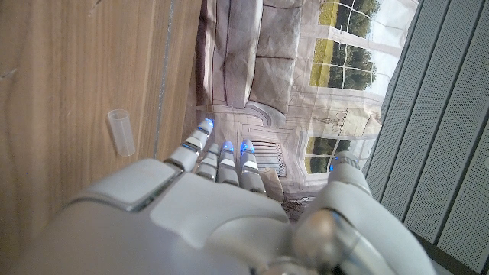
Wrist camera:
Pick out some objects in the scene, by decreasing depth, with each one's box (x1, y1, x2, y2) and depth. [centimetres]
gray perforated metal panel: [367, 0, 449, 200]; 129.0 cm
gray perforated metal panel: [381, 0, 484, 219]; 124.7 cm
printed fabric backdrop: [196, 0, 418, 222]; 64.4 cm
clear plastic tube: [108, 109, 135, 157]; 22.3 cm

